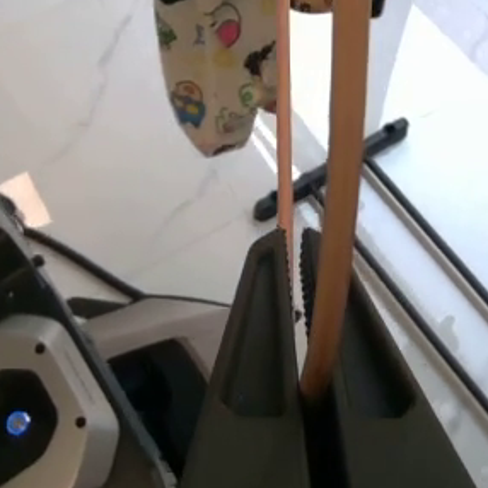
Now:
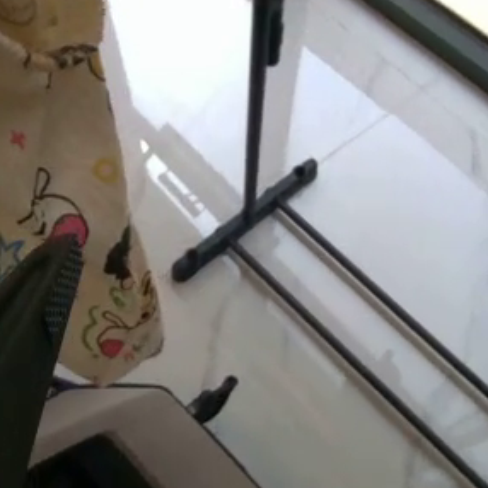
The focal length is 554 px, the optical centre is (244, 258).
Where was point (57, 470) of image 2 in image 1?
[134, 364]
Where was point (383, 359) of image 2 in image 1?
[443, 323]
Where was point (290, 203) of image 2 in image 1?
[376, 159]
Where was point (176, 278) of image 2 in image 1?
[257, 217]
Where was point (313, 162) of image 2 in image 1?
[404, 122]
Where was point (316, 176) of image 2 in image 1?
[405, 135]
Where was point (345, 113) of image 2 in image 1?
[445, 76]
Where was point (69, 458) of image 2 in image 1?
[145, 356]
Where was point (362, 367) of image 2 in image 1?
[423, 324]
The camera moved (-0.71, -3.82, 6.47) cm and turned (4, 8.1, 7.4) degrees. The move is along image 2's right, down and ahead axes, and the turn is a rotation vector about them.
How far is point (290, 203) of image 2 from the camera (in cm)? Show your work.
Match in image 1: (376, 159)
Lens distortion: small
Corrected for the turn = (376, 159) rotated by (-4, -8.1, -7.4) degrees = (284, 189)
Disparity in y = 189 - 203 = -14 px
Pixels from centre = 189 - 258 = -69 px
Depth = (focal length · move down - pixels from centre · move ahead) / disparity = (554 · (-3.82) - (-69) · 6.47) / (-14) = (-2116.28 - (-446.43)) / (-14) = -1669.85 / (-14) = 119.3 cm
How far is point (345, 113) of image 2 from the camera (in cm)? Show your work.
Match in image 1: (445, 76)
Lens distortion: small
Corrected for the turn = (445, 76) rotated by (-4, -8.1, -7.4) degrees = (336, 106)
Disparity in x = 336 - 345 = -9 px, too small to triangulate
Depth by eye ≈ 129.8 cm
